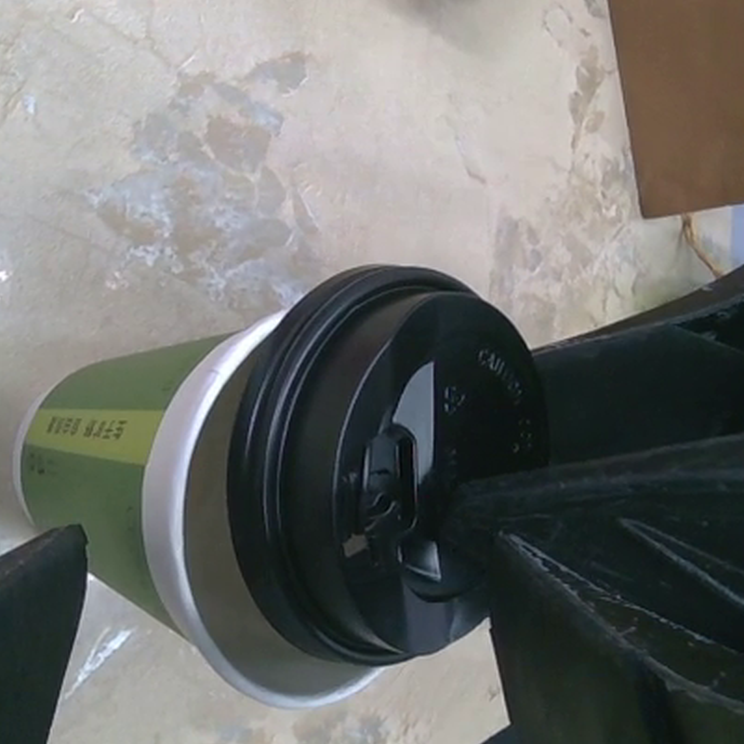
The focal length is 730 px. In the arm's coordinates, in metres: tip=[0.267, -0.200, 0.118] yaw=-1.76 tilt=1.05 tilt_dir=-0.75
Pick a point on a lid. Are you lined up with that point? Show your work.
Lid: pixel (395, 391)
Where the gripper would land, going straight down: (282, 549)
Gap right in the picture ≈ 0.008 m
Gap up in the picture ≈ 0.032 m
Picture right, in the arm's axes = (cos(yaw), sin(yaw)) = (cos(-1.76), sin(-1.76)) = (-0.188, -0.982)
Picture up, in the arm's axes = (-sin(yaw), cos(yaw)) = (0.982, -0.188)
Move = gap right × picture right + gap up × picture up = 0.008 × (-0.188, -0.982) + 0.032 × (0.982, -0.188) = (0.030, -0.014) m
Target = tip + move = (0.267, -0.200) + (0.030, -0.014) = (0.297, -0.214) m
Distance to move = √(0.030² + (-0.014)²) = 0.033 m
Lined up (within 0.02 m)? 0.033 ≥ 0.02, so no
